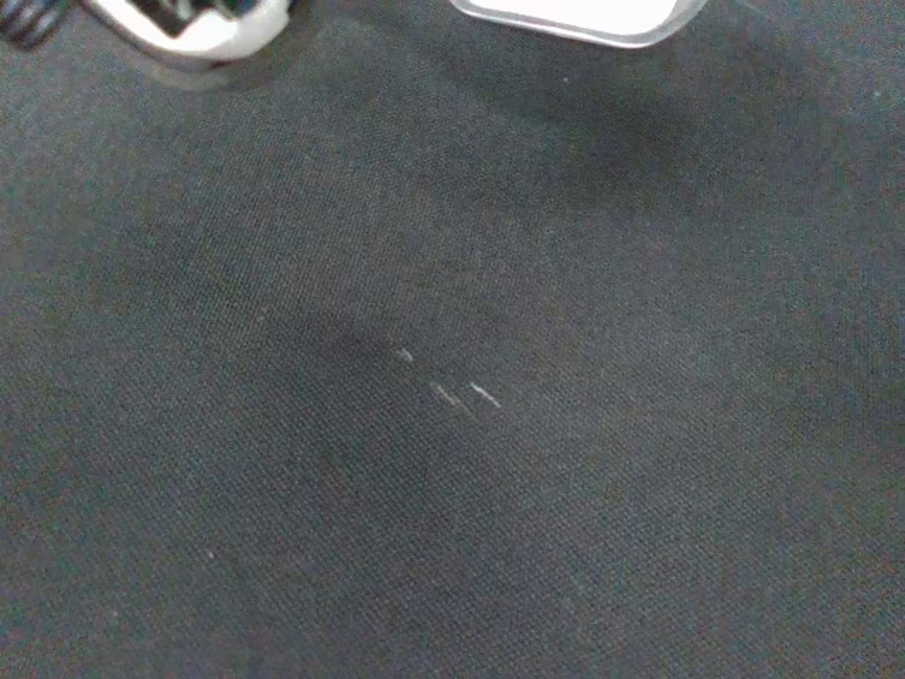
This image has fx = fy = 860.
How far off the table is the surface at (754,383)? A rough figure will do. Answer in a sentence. It's 0 in up.
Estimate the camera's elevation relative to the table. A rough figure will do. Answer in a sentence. It's 5 in up.
